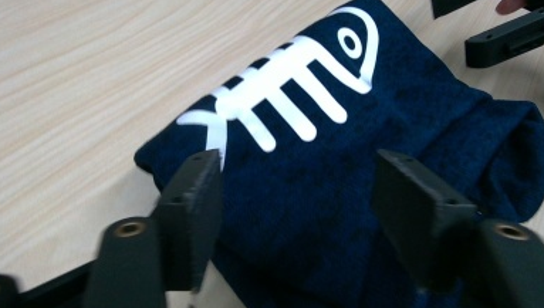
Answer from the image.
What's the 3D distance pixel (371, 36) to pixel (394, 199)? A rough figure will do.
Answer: Approximately 0.15 m.
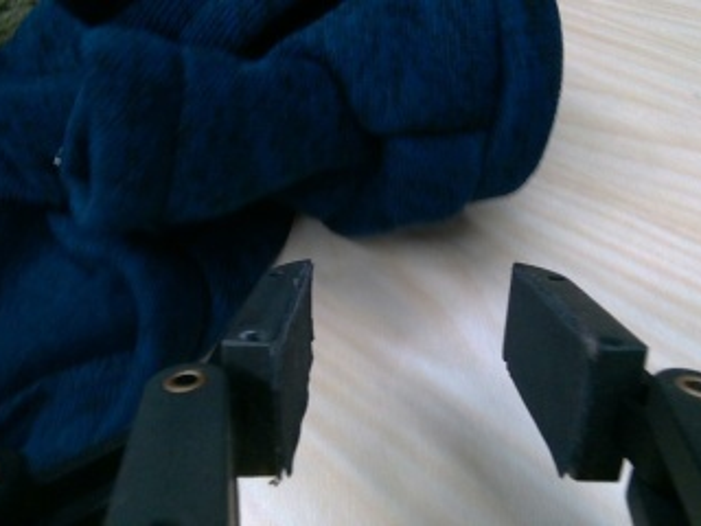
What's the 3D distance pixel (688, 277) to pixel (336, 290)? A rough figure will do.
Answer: Approximately 0.12 m.
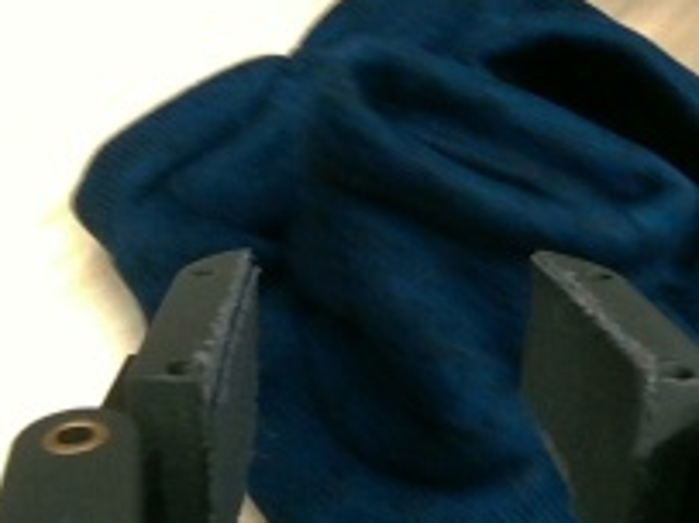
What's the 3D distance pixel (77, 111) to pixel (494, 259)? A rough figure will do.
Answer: Approximately 0.14 m.
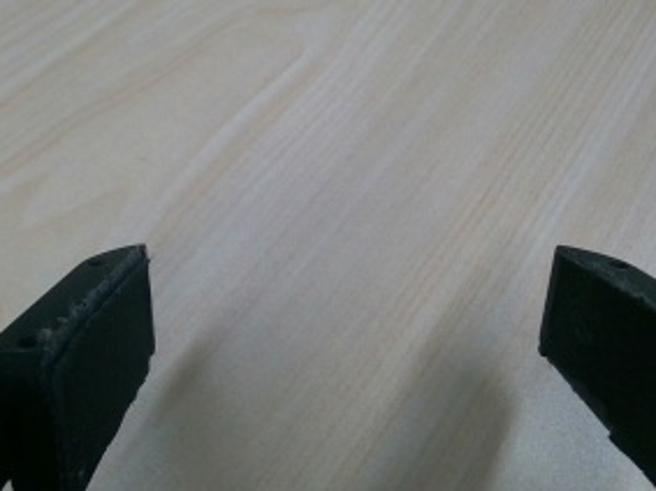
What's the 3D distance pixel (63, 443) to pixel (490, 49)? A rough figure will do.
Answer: Approximately 0.16 m.
